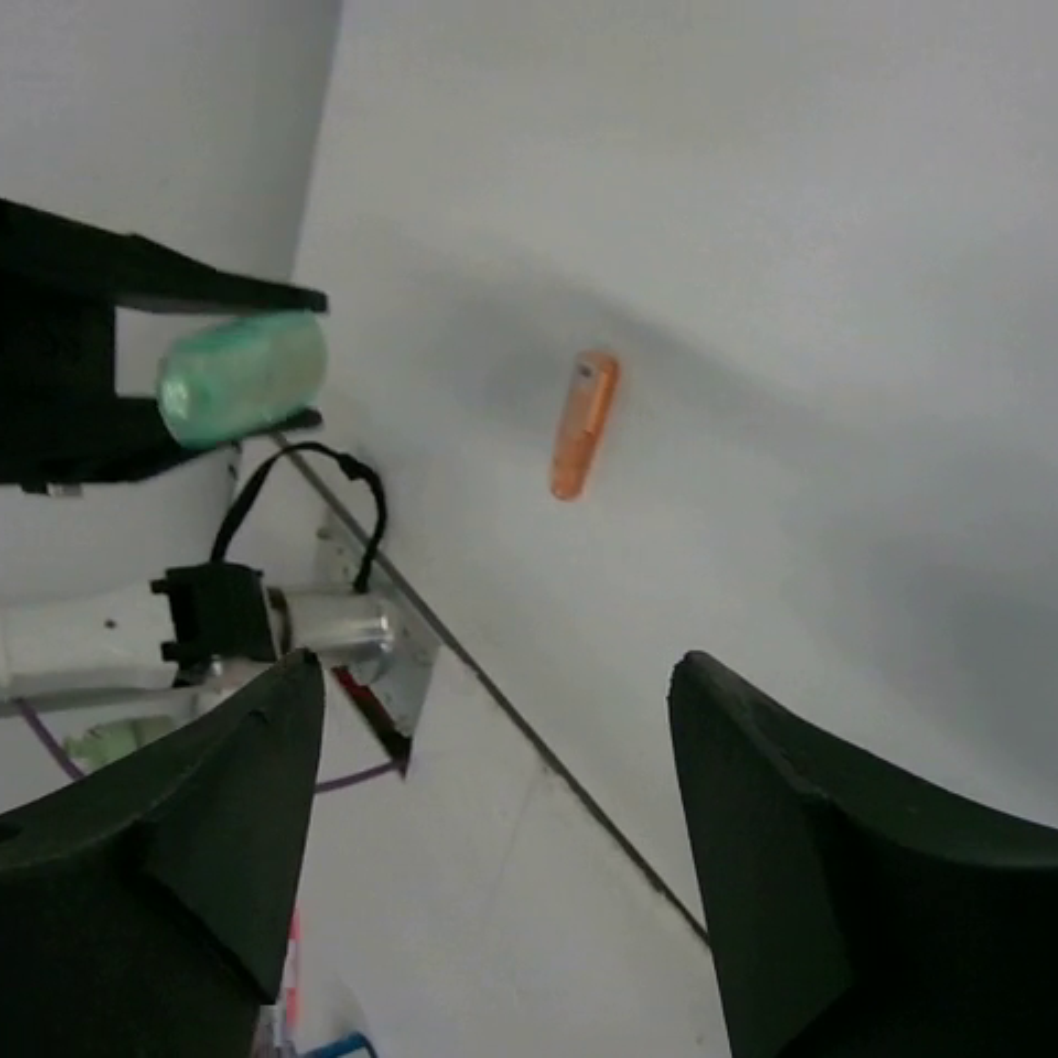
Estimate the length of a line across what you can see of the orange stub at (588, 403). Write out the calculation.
Real size ~ 8.6 cm
Opposite edges: (564, 500), (602, 350)
Size in pixels = sqrt((602 - 564)**2 + (500 - 350)**2) = 155 px
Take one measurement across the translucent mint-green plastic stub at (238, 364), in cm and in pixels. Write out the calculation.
Real size ~ 2.7 cm
Opposite edges: (225, 325), (259, 427)
Size in pixels = sqrt((259 - 225)**2 + (427 - 325)**2) = 108 px
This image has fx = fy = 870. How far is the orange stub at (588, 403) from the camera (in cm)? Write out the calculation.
Distance = focal length * real size / size in pixels = 870 * 8.6 / 155 = 48.3 cm
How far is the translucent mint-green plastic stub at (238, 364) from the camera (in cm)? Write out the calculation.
Distance = focal length * real size / size in pixels = 870 * 2.7 / 108 = 21.8 cm
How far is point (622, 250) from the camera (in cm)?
46.4
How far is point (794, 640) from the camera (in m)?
0.39
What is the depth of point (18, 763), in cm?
96.7
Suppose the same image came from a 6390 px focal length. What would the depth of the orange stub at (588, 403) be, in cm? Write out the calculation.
Distance = focal length * real size / size in pixels = 6390 * 8.6 / 155 = 354.5 cm
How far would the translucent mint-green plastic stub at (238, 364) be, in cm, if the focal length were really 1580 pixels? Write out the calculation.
Distance = focal length * real size / size in pixels = 1580 * 2.7 / 108 = 39.5 cm
